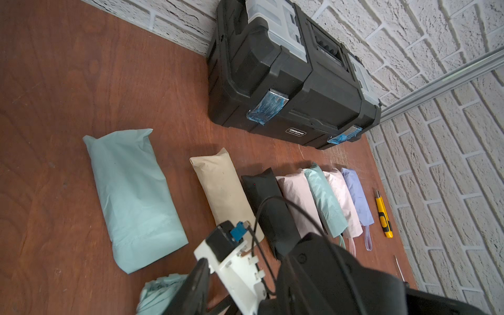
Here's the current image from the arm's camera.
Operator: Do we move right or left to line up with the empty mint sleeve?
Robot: With the gripper as reference, the empty mint sleeve sits to the left.
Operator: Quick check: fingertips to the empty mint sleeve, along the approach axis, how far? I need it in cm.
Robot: In the pointing direction, the distance still to close between the jaws and the empty mint sleeve is 12.6 centimetres.
